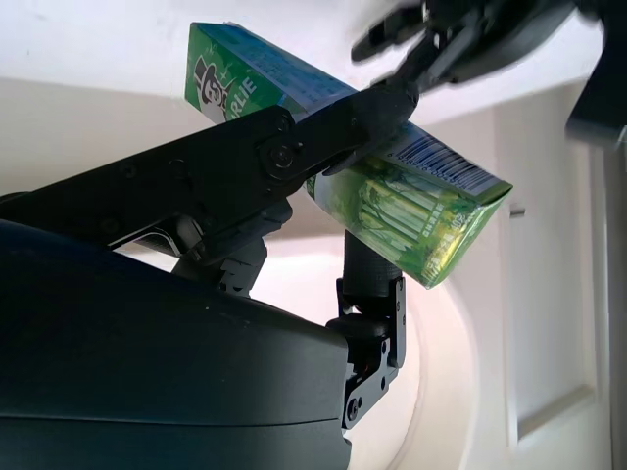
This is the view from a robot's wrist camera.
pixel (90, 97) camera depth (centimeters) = 52
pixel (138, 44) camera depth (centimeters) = 40
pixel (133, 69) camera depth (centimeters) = 45
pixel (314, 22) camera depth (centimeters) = 38
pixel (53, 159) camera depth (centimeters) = 52
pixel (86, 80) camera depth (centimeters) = 47
